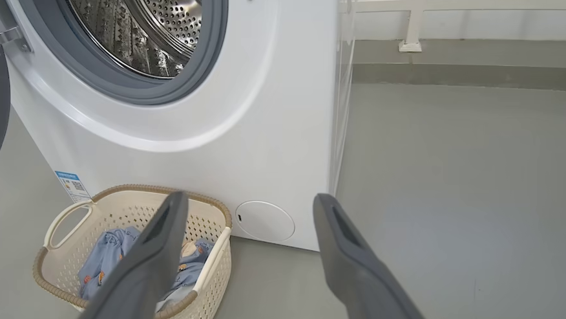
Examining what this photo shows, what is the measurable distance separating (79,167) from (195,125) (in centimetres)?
30.1

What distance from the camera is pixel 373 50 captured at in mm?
1168

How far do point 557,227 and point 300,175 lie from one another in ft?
1.640

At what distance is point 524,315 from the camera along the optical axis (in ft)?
1.635

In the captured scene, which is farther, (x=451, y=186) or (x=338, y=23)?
(x=451, y=186)

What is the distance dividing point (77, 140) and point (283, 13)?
1.453ft

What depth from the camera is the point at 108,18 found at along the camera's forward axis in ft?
1.661

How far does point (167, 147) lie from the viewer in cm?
50.2

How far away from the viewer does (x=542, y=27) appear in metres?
1.140

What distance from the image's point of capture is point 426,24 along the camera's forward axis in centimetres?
118.6

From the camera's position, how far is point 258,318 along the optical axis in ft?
1.642

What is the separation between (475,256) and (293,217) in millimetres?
319

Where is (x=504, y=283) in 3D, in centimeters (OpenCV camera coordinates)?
(34.1, 19.2, 54.0)

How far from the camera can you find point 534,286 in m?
0.535

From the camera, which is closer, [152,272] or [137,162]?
[152,272]

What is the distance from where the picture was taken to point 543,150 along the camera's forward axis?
0.809m

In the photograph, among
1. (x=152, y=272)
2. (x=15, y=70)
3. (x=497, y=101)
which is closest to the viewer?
(x=152, y=272)

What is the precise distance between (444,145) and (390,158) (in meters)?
0.148

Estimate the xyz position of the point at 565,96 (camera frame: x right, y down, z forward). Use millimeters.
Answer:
(825, -186, 1016)

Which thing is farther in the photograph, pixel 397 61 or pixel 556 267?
pixel 397 61

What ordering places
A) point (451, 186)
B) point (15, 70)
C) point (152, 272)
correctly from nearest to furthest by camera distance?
point (152, 272) → point (15, 70) → point (451, 186)

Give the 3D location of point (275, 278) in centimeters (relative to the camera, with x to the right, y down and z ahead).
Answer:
(-1.5, 20.2, 55.6)

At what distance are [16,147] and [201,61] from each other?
0.951 metres
